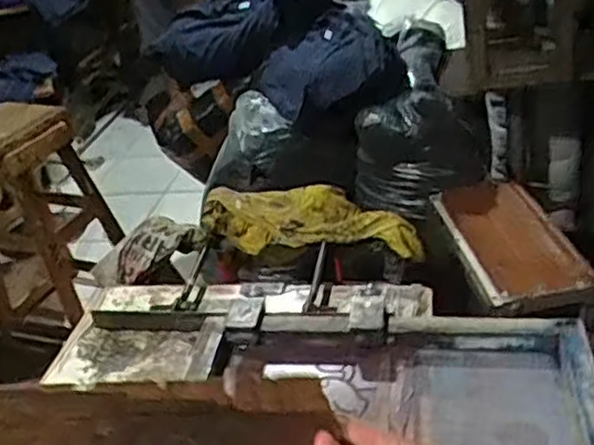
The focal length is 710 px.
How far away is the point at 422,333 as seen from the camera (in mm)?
1054

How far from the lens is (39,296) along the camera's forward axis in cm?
259.4

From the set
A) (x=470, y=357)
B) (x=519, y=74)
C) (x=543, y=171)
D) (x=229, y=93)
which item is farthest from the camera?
(x=543, y=171)

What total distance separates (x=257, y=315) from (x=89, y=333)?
0.297m

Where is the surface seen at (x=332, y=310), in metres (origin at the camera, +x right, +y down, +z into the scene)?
(0.057, 0.140, 1.129)

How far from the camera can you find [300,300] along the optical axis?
1240mm

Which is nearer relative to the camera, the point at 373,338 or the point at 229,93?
the point at 373,338

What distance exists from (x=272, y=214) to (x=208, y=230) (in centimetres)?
12.4

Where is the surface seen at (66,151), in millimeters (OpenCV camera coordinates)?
(-793, -245, 2454)

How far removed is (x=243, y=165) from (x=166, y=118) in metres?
0.672

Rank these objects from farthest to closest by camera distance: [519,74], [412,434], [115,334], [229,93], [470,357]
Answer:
[229,93], [519,74], [115,334], [470,357], [412,434]

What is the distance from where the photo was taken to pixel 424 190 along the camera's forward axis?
186.2cm

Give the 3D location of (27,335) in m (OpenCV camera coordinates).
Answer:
(-0.959, 0.401, 2.535)

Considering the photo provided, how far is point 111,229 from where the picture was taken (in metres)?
2.642

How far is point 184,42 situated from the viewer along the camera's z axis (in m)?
2.536

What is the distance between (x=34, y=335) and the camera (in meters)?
2.545

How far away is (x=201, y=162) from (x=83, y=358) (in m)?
1.508

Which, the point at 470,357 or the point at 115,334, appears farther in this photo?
the point at 115,334

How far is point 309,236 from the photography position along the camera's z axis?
4.316ft

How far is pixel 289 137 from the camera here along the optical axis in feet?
6.171

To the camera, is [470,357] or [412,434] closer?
[412,434]

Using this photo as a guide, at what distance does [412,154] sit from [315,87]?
30.2 centimetres

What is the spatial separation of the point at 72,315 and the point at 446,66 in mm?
1439
